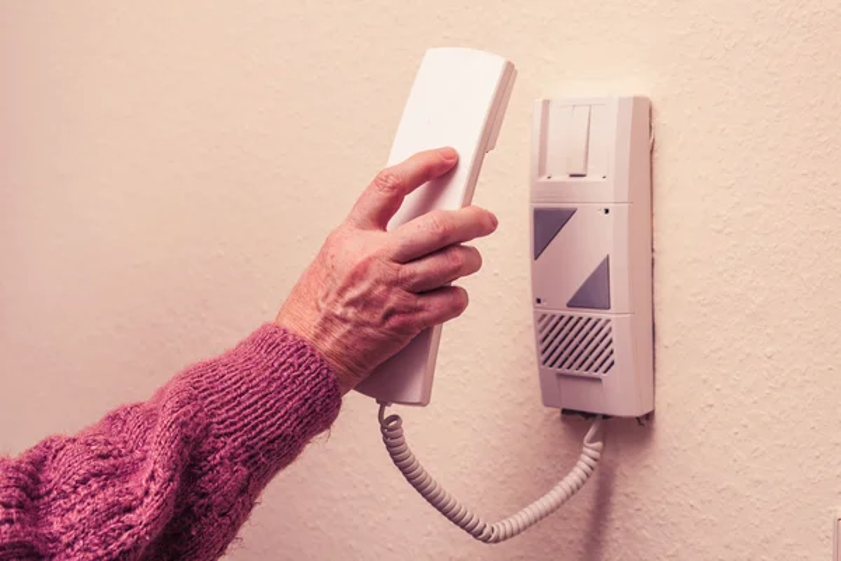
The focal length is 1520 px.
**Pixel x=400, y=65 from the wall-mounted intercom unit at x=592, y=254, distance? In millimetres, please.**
As the crow flies, pixel x=400, y=65 to the wall-mounted intercom unit at x=592, y=254 is 236 millimetres.

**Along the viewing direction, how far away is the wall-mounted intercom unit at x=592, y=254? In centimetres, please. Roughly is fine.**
The depth of the wall-mounted intercom unit at x=592, y=254 is 102 centimetres.

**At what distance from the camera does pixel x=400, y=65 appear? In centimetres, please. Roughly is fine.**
The depth of pixel x=400, y=65 is 115 centimetres.

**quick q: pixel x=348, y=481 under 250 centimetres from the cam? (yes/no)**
yes

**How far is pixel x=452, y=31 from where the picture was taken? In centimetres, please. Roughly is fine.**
The range from the camera to pixel x=452, y=31 is 112 centimetres.

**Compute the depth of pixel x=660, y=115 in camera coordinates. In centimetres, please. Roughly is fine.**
Pixel x=660, y=115 has a depth from the camera of 103 centimetres.

